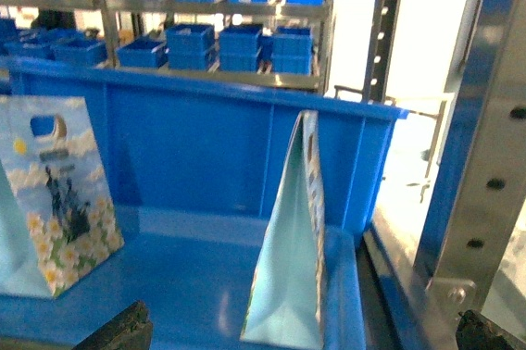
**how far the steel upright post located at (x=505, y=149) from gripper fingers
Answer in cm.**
approx 22.9 centimetres

